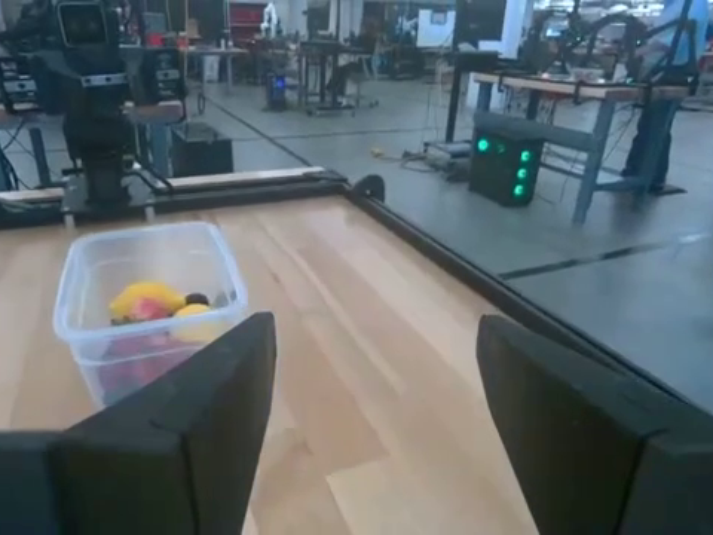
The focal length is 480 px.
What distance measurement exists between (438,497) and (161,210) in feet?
1.897

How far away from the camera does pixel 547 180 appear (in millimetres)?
3817

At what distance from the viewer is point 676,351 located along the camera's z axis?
1.903 meters

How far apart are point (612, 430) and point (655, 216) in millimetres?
3846

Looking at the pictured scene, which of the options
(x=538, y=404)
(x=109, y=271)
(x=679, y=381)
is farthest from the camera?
(x=679, y=381)

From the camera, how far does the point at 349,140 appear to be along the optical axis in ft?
14.153

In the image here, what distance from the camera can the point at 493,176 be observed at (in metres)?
3.444

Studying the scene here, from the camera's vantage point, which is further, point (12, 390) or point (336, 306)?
point (336, 306)

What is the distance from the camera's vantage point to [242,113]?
4516 millimetres

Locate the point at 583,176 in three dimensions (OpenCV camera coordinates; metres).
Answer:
(1.438, -0.583, 3.154)

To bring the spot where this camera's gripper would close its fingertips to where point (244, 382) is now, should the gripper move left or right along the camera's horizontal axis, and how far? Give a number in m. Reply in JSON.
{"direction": "left", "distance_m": 0.023}

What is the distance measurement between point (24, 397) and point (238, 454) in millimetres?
369

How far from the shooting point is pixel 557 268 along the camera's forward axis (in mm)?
2579

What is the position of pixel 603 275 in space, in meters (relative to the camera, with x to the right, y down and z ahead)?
(1.238, 0.041, 2.492)

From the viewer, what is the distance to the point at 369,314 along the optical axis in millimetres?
488

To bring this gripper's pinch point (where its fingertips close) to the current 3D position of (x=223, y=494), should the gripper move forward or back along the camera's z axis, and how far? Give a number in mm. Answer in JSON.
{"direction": "back", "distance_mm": 38}

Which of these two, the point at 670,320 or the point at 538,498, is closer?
the point at 538,498

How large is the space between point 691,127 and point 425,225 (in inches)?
174.45

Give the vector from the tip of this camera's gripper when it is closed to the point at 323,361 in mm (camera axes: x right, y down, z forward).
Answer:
(-33, 62, 300)

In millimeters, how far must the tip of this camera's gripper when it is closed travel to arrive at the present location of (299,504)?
206

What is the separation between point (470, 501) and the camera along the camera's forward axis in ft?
0.918

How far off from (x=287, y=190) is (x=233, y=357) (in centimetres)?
71.6

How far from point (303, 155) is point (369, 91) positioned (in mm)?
1539

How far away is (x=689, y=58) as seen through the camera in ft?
10.248

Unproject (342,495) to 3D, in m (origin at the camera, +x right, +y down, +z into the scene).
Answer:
(-0.009, 0.133, 0.281)

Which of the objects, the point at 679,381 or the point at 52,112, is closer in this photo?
the point at 52,112

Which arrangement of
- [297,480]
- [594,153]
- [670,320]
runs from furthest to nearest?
[594,153], [670,320], [297,480]
